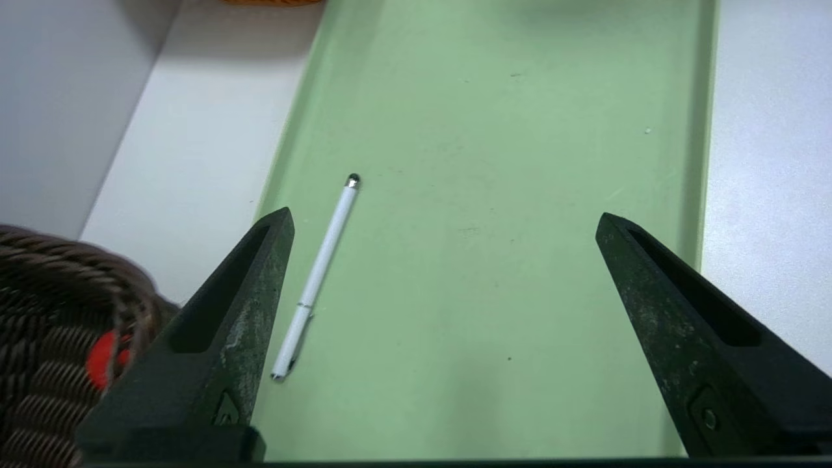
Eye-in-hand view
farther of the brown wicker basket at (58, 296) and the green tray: the brown wicker basket
